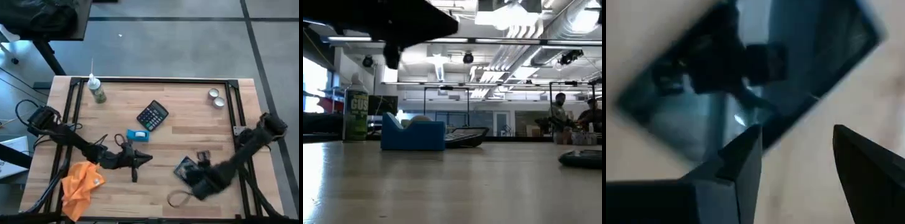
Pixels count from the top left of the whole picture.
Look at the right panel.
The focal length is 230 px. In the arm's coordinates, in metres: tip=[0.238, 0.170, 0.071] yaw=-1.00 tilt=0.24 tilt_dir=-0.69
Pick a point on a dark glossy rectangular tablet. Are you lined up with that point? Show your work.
Dark glossy rectangular tablet: pixel (759, 59)
Where the gripper would land: (770, 89)
Offset right in the image: about -0.007 m
Offset up in the image: about 0.024 m
Image right, in the arm's axes = (cos(yaw), sin(yaw)) = (cos(-1.00), sin(-1.00)) = (0.540, -0.841)
Image up, in the arm's axes = (-sin(yaw), cos(yaw)) = (0.841, 0.540)
Move = offset right * image right + offset up * image up = -0.007 * (0.540, -0.841) + 0.024 * (0.841, 0.540) = (0.016, 0.019) m
Goal = tip + move = (0.238, 0.170) + (0.016, 0.019) = (0.254, 0.189) m
Length of the move = sqrt(0.016^2 + 0.019^2) = 0.025 m
Lined up (within 0.02 m)? 0.025 >= 0.02, so no
